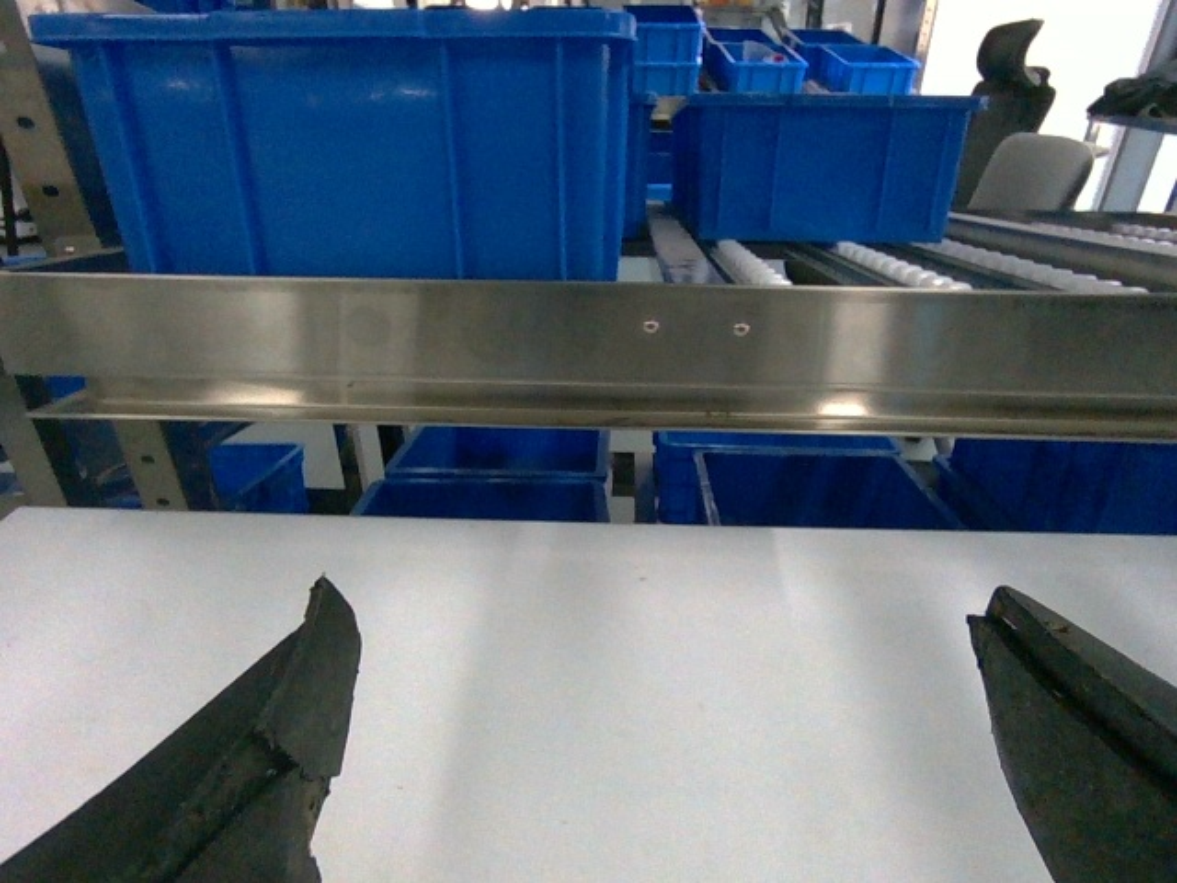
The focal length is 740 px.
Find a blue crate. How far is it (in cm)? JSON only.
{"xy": [333, 142], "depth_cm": 44.7}
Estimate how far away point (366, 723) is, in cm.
40.4
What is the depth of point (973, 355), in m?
0.492
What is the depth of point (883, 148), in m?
0.883
